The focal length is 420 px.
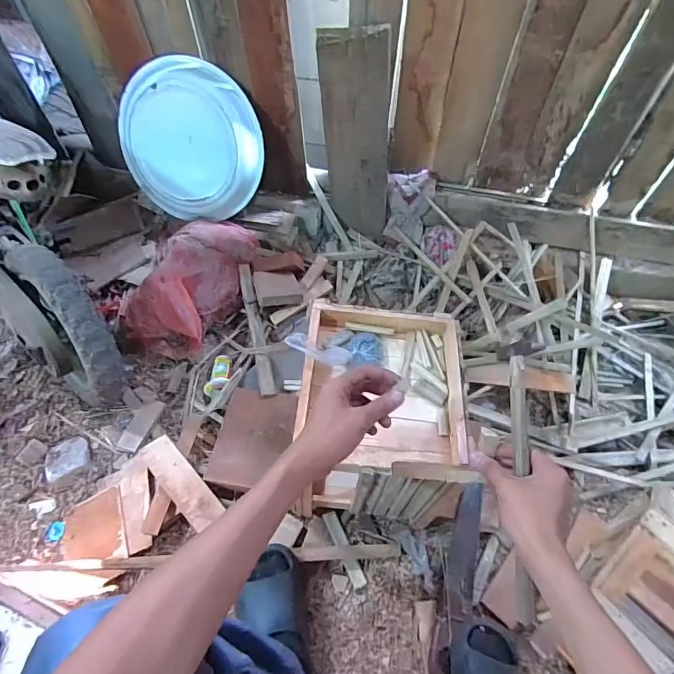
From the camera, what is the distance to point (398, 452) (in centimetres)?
57.4

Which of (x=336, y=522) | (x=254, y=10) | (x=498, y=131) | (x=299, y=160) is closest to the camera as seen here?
(x=336, y=522)

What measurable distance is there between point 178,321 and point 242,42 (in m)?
0.64

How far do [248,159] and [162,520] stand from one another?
83.8 centimetres

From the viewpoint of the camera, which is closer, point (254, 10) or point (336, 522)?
point (336, 522)

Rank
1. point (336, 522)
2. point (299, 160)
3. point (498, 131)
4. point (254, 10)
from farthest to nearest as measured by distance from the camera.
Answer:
point (299, 160) → point (498, 131) → point (254, 10) → point (336, 522)

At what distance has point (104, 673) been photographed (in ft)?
0.78

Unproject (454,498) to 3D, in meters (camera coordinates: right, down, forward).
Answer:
(0.215, 0.296, 0.766)

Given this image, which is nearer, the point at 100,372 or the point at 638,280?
the point at 100,372

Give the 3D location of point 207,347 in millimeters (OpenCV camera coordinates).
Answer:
(-324, 27, 1047)

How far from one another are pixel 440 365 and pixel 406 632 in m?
0.42

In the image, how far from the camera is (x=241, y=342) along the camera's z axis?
3.464 feet

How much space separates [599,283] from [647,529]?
0.70 metres

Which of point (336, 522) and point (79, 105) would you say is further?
point (79, 105)

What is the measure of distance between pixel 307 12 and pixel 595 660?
4.463 feet

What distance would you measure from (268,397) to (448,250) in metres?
0.61

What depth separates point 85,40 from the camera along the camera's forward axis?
985mm

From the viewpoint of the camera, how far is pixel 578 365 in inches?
38.43

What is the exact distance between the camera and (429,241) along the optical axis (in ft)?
3.77

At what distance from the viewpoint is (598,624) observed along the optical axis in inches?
12.57

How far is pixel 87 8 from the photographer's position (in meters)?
0.93

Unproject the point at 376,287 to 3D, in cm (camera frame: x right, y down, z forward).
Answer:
(10.6, -13.5, 113.4)

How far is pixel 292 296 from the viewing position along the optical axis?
3.409 feet
